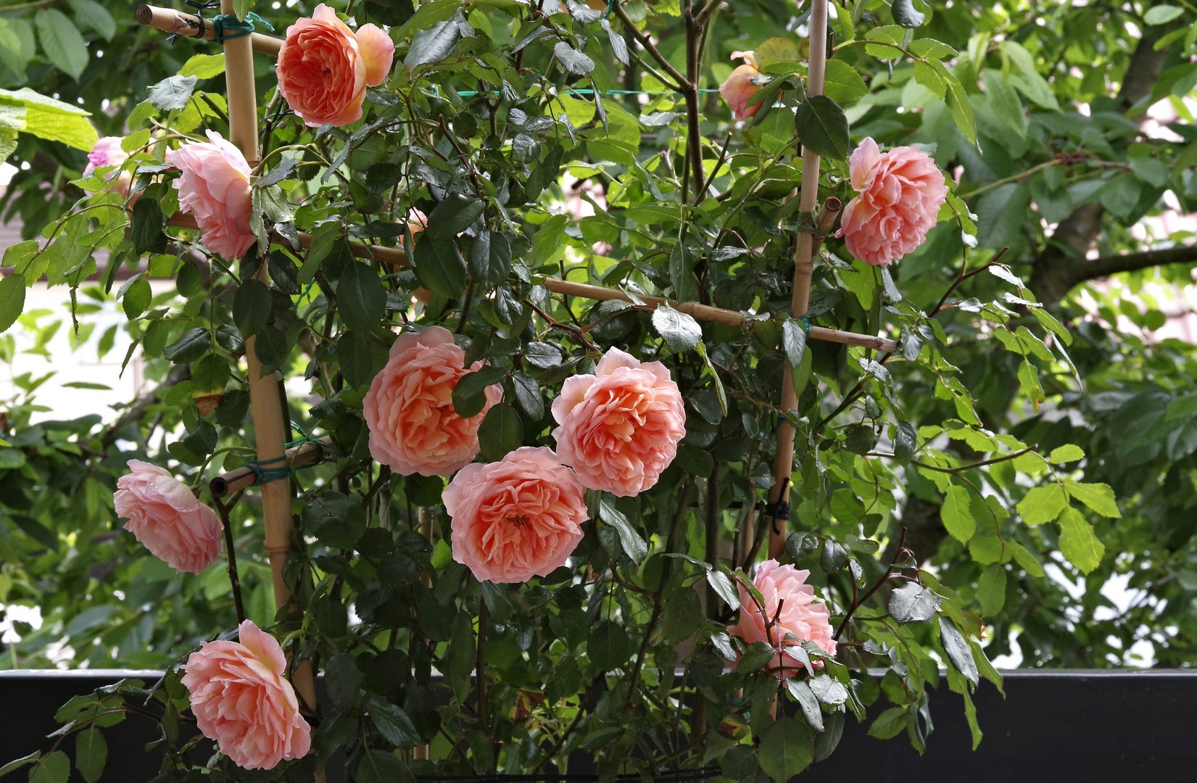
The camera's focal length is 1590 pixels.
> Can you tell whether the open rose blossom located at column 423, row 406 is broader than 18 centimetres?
no
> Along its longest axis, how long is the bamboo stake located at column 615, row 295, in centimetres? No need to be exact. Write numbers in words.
fifty-one centimetres
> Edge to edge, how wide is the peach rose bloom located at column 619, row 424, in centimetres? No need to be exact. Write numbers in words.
eight centimetres
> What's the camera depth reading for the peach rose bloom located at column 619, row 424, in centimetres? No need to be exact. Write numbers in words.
ninety-seven centimetres
